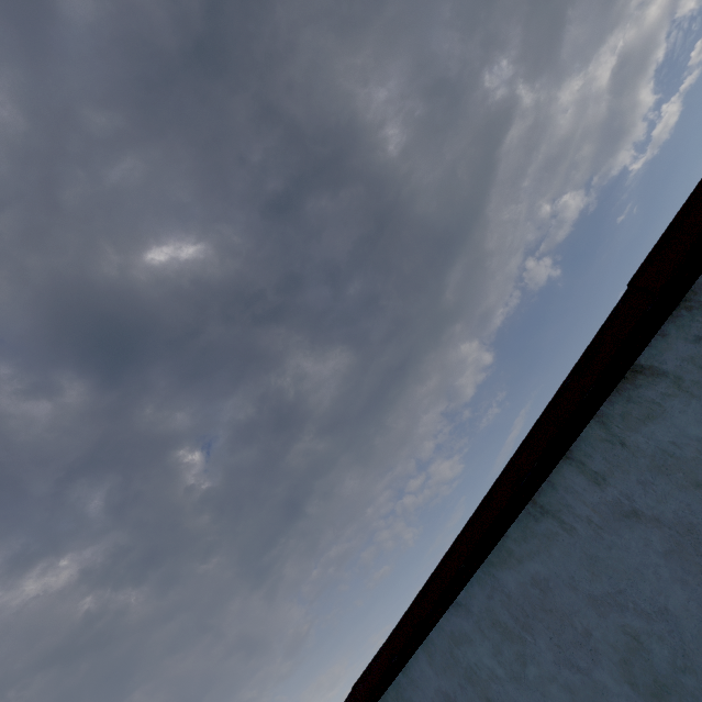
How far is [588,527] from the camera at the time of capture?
8.07ft

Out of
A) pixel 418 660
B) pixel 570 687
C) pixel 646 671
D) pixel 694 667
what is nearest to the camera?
pixel 694 667

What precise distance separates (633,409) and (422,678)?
10.7 feet

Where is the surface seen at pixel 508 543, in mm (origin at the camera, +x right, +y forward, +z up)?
(1286, 2866, -1569)

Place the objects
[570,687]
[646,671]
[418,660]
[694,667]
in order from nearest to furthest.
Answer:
[694,667]
[646,671]
[570,687]
[418,660]

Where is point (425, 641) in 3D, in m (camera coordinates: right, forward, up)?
(0.74, 3.43, -2.83)

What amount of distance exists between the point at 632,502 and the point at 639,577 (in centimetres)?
47

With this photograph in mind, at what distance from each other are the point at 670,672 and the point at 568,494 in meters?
1.07

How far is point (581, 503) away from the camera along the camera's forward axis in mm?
2492

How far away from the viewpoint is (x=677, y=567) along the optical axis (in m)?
2.13

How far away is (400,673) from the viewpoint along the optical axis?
365 centimetres

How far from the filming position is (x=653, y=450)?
2.21 meters

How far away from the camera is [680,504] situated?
2117 millimetres

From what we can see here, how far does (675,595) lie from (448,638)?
76.3 inches

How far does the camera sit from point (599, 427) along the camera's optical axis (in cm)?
242

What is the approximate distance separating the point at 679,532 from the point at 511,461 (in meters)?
0.99

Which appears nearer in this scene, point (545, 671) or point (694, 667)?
point (694, 667)

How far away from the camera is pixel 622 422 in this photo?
2.33 m

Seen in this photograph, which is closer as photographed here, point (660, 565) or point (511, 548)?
point (660, 565)

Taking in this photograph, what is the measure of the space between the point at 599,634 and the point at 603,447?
1280mm

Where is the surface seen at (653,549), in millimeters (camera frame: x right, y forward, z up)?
(1901, 2207, -1250)

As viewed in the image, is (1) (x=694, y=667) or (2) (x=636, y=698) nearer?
(1) (x=694, y=667)

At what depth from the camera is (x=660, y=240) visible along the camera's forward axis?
213 cm
